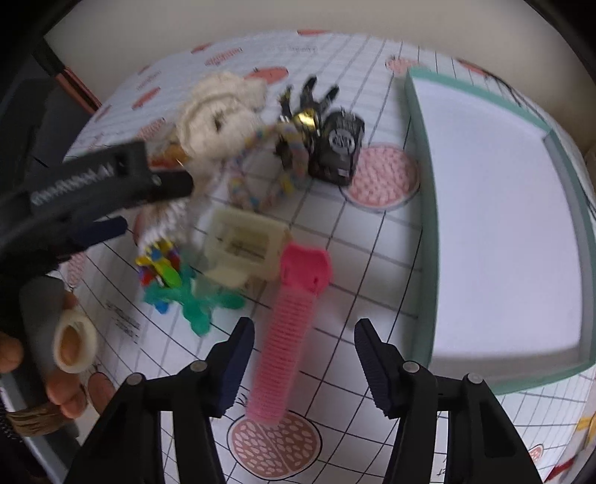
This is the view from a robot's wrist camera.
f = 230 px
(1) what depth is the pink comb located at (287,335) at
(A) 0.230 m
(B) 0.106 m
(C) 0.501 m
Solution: B
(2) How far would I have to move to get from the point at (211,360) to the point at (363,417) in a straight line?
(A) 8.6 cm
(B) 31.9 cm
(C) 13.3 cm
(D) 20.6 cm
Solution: A
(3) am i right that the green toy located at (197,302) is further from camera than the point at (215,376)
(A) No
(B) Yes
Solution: B
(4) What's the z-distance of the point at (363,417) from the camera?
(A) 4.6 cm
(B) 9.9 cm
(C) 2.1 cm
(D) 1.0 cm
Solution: B
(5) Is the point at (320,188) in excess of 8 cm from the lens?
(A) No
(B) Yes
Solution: B
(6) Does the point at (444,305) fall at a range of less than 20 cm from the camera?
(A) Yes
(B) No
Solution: A
